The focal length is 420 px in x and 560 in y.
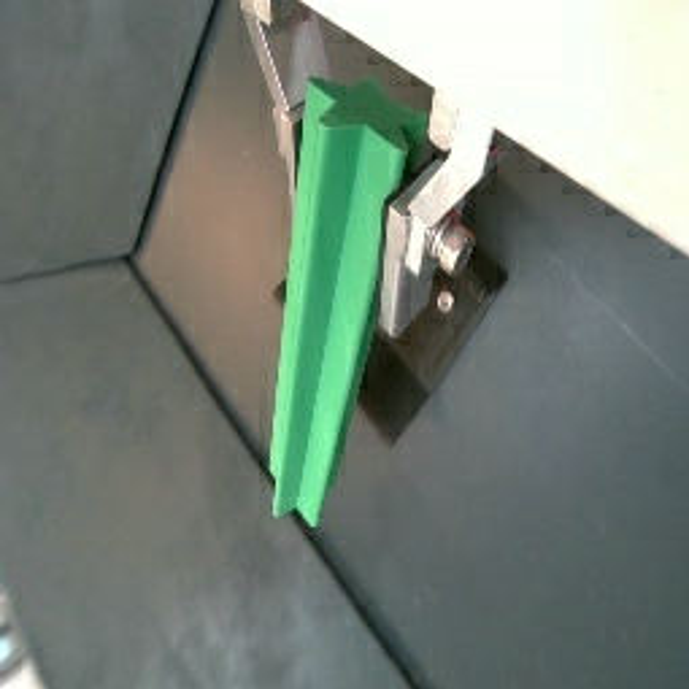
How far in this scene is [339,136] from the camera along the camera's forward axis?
11.3cm

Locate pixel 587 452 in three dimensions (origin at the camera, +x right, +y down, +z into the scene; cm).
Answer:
(14.9, 5.0, 25.8)

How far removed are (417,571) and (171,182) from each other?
1.113ft

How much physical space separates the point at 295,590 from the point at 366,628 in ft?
0.202

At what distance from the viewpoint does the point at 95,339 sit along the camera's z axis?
1.339 feet

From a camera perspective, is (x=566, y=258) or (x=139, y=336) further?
(x=139, y=336)

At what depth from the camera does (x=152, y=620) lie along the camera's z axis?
0.335 meters

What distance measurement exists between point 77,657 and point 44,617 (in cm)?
3.8

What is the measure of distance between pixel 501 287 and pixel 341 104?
17.0cm

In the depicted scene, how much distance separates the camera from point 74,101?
0.358 m

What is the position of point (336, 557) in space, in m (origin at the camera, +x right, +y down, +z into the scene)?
(-0.007, 0.137, 0.360)

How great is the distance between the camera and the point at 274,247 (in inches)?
13.78

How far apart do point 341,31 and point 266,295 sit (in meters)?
0.163

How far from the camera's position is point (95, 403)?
38.7 centimetres

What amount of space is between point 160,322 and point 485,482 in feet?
1.049

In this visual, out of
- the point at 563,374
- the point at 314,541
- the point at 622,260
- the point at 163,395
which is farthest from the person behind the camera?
the point at 163,395

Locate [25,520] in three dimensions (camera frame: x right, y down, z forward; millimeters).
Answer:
(-273, 113, 353)

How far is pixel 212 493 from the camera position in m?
0.367

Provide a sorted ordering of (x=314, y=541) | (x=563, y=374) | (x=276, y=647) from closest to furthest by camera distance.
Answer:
(x=563, y=374) → (x=276, y=647) → (x=314, y=541)

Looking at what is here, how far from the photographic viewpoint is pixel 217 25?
34.9 cm

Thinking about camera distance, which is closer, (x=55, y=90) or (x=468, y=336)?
(x=468, y=336)

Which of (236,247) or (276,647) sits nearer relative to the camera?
(276,647)

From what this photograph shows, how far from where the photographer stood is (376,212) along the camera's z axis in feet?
0.394
